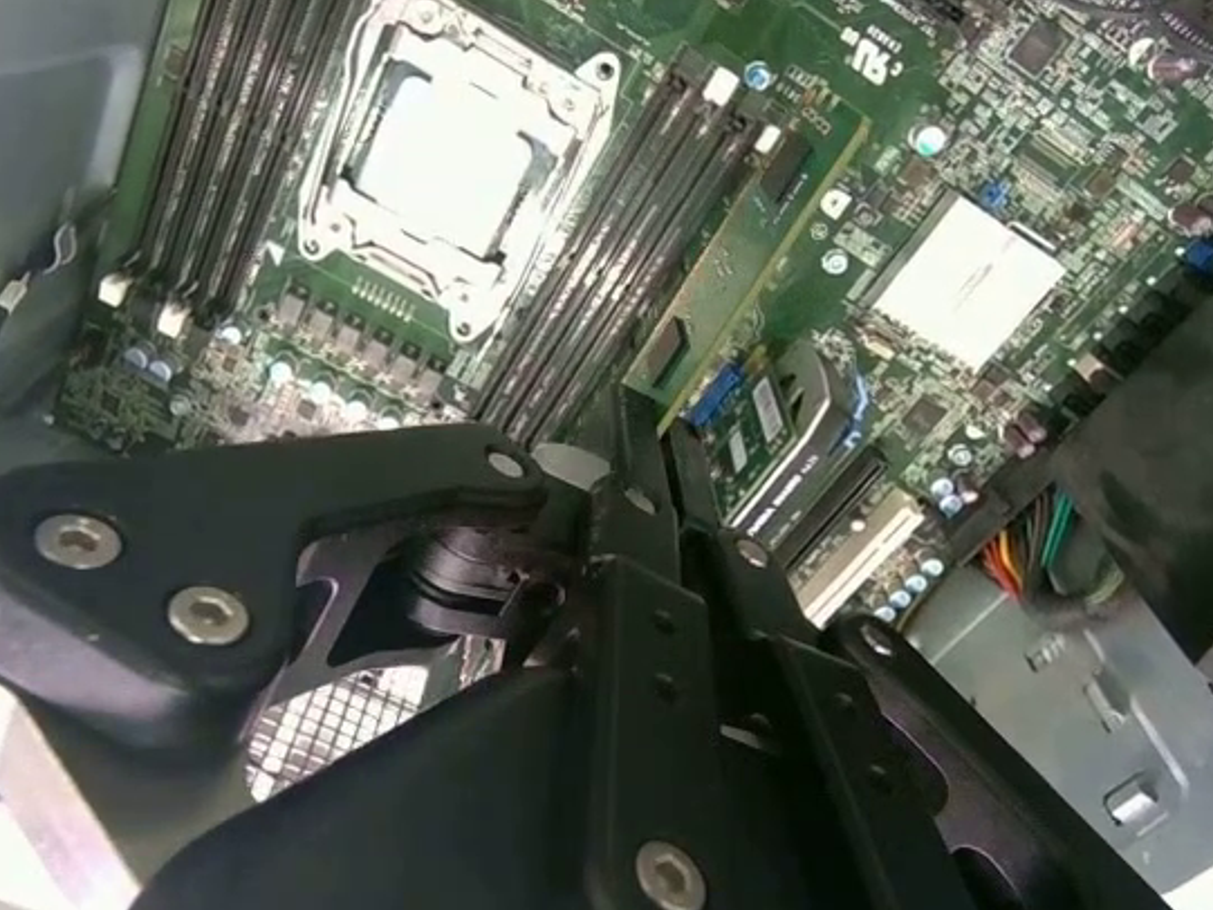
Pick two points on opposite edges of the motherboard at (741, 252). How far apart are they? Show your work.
Physical size ≈ 32.2 cm
Edge pixels: (141, 107), (1126, 345)
Size in the image = sqrt((1126 - 141)^2 + (345 - 107)^2) = 1013 px
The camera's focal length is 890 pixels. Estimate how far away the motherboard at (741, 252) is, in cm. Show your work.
Distance from the camera = focal length * physical size / size in the image = 890 * 32.2 / 1013 = 28.3 cm
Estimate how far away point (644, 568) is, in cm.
10.1
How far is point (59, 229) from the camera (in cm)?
26.9
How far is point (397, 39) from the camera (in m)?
0.252
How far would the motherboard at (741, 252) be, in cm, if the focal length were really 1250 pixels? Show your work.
Distance from the camera = focal length * physical size / size in the image = 1250 * 32.2 / 1013 = 39.7 cm
